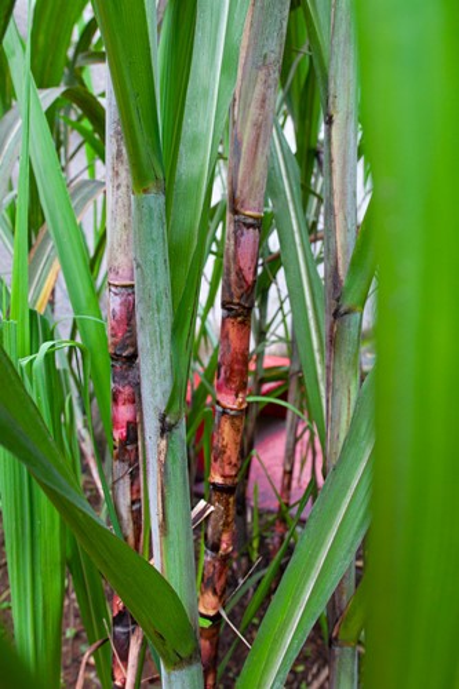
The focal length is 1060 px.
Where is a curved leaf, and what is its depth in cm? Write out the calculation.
Position in the image: (66, 233)
Edges: (13, 22), (108, 436)
Size in the image = sqrt((108 - 13)^2 + (436 - 22)^2) = 425 px
Actual size: about 51.2 cm
Distance = focal length * actual size / size in the image = 1060 * 51.2 / 425 = 127.7 cm
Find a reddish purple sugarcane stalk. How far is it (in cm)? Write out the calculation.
Position in the image: (290, 444)
Edges: (276, 551), (292, 334)
Size in the image = sqrt((292 - 276)^2 + (551 - 334)^2) = 218 px
Actual size: about 41.5 cm
Distance = focal length * actual size / size in the image = 1060 * 41.5 / 218 = 201.8 cm
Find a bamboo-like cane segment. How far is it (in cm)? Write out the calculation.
Position in the image: (123, 374)
Edges: (110, 84), (123, 684)
Size in the image = sqrt((123 - 110)^2 + (684 - 84)^2) = 600 px
Actual size: about 70.5 cm
Distance = focal length * actual size / size in the image = 1060 * 70.5 / 600 = 124.5 cm
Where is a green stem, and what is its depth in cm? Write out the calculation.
Position in the image: (157, 420)
Edges: (145, 197), (186, 685)
Size in the image = sqrt((186 - 145)^2 + (685 - 197)^2) = 490 px
Actual size: about 47.1 cm
Distance = focal length * actual size / size in the image = 1060 * 47.1 / 490 = 101.9 cm
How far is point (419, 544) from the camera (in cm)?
67.9
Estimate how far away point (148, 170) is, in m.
0.946
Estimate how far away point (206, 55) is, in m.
1.061
